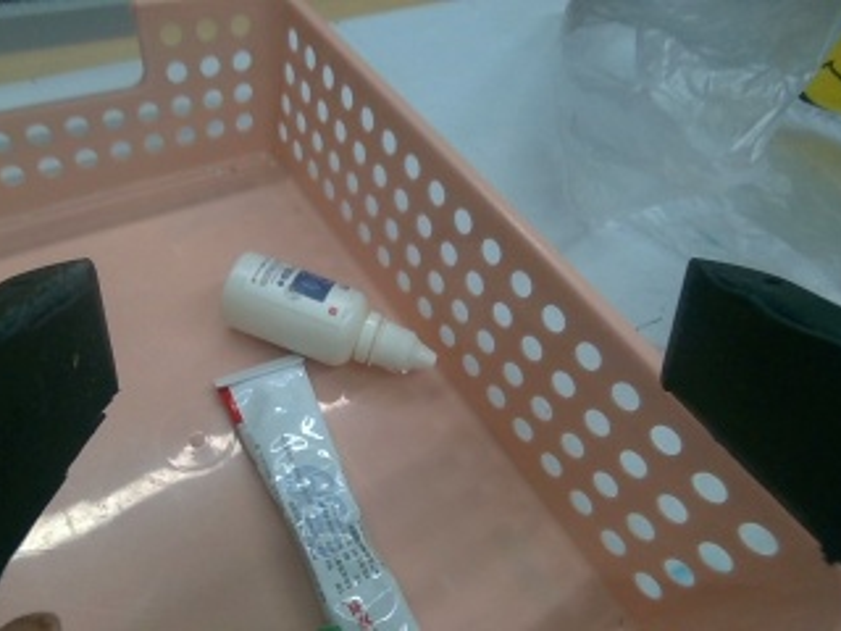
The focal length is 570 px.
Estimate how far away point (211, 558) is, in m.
0.180
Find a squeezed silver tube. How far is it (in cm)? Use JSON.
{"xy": [319, 506], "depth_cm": 18.4}
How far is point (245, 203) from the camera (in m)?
0.273
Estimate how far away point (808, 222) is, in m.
0.334
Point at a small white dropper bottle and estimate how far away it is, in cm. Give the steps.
Pixel: (308, 306)
Edge pixels: (225, 281), (433, 363)
Size in pixels = √((433 − 225)² + (363 − 281)²) = 224 px
Physical size ≈ 8.3 cm
Depth = focal length × physical size / size in pixels = 570 × 8.3 / 224 = 21.1 cm
